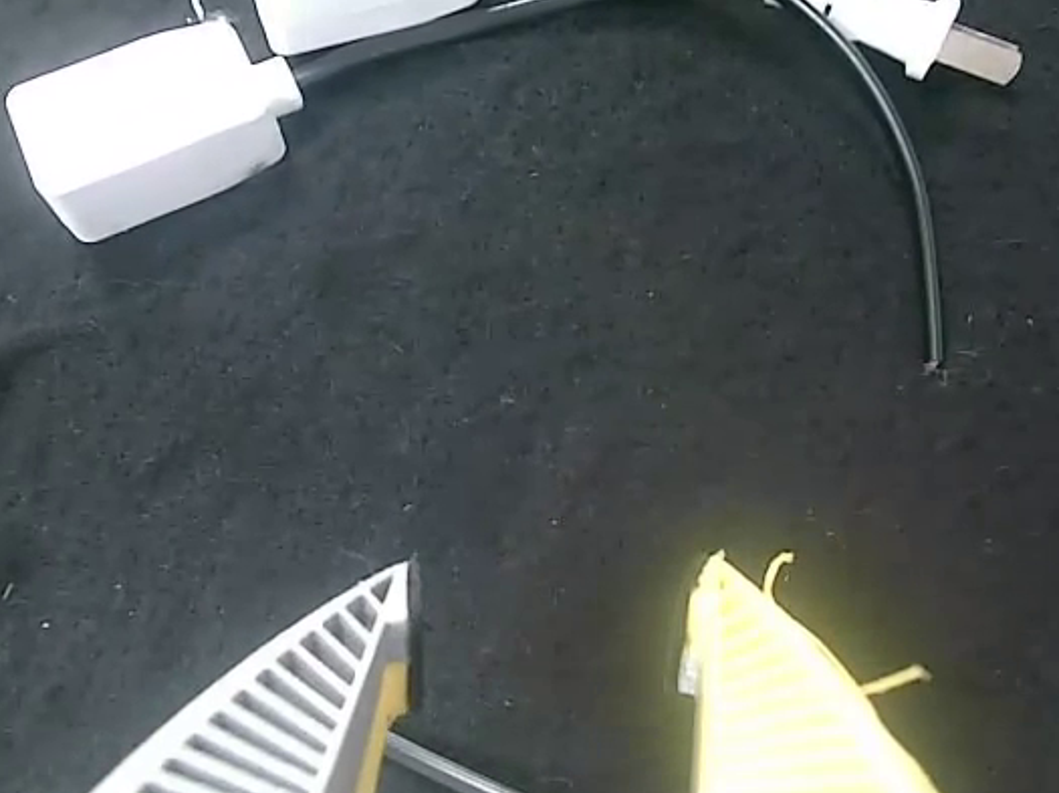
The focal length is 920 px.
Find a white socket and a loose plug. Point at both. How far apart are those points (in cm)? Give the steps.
White socket: pixel (148, 126), depth ≈ 18.2 cm
Loose plug: pixel (908, 25), depth ≈ 18.3 cm
Difference in the image plane ≈ 15.2 cm
Depth difference = 18.3 - 18.2 = 0.1 cm
Straight-line distance = √(difference in the image plane² + depth difference²) = √(15.2² + 0.1²) = 15.2 cm
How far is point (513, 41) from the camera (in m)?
0.206
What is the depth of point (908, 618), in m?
0.165
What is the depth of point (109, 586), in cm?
17.7
